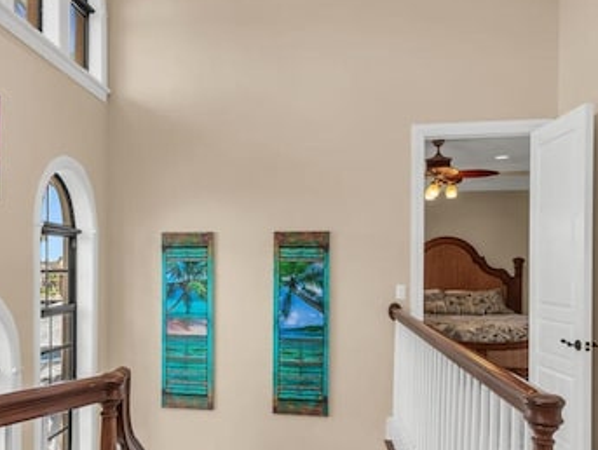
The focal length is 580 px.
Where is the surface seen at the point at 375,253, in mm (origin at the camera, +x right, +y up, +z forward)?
(537, -224, 4399)

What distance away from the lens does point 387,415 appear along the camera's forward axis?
4.28m

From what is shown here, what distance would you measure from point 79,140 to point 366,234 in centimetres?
219

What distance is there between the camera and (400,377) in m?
3.83

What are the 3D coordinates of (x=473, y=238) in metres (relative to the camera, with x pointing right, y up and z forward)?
(2.51, -0.23, 9.14)

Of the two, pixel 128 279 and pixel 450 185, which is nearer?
pixel 128 279

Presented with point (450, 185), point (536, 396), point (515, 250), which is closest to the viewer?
point (536, 396)

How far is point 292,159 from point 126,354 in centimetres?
200

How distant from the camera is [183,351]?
4.38m

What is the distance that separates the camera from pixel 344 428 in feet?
14.1

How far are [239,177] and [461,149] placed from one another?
10.0ft

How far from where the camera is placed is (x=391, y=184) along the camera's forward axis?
14.6ft

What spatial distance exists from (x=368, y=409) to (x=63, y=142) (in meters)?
2.88

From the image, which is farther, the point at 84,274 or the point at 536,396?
the point at 84,274

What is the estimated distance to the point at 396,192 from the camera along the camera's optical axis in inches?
175

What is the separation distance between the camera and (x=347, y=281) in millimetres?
4398

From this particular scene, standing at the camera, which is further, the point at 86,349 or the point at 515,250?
the point at 515,250

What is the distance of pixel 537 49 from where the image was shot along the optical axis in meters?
4.47

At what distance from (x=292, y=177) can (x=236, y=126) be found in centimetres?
58

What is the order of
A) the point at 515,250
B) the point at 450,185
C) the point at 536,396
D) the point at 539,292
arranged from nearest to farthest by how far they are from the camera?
1. the point at 536,396
2. the point at 539,292
3. the point at 450,185
4. the point at 515,250

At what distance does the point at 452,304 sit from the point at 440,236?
1.21 meters

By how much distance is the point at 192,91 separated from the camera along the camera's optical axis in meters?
4.57

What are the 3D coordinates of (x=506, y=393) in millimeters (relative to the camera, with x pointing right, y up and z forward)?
(482, -404, 1441)
